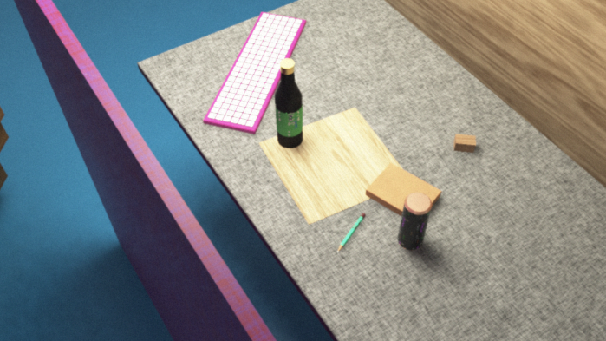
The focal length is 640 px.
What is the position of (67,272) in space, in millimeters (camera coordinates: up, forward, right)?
(-328, 2078, -762)

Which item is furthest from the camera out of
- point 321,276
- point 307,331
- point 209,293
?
point 307,331

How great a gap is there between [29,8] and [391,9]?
0.999 meters

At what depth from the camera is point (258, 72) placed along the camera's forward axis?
1.619 metres

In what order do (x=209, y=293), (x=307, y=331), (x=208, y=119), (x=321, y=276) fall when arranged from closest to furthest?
(x=209, y=293)
(x=321, y=276)
(x=208, y=119)
(x=307, y=331)

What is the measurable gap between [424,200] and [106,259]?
127.5 centimetres

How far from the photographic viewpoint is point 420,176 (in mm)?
1421

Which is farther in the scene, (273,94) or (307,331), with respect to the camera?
(307,331)

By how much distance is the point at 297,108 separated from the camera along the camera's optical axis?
138.8 centimetres

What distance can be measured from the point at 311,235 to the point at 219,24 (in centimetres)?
178.7

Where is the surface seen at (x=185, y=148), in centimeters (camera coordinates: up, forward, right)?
(8.1, 241.0, -44.0)

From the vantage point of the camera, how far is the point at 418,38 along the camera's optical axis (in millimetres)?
1726

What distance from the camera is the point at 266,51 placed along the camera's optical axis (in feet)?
5.490

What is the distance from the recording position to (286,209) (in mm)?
1367

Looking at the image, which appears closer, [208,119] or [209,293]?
[209,293]

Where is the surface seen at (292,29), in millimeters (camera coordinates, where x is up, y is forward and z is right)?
(382, 1728, -28)

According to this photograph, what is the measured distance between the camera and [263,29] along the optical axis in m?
1.727

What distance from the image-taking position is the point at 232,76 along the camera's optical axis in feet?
5.282

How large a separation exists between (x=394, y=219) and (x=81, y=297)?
1.157 meters

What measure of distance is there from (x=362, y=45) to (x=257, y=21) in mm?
297

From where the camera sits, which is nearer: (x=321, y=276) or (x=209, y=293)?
(x=209, y=293)

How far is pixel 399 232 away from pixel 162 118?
147.2cm

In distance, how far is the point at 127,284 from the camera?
2046mm
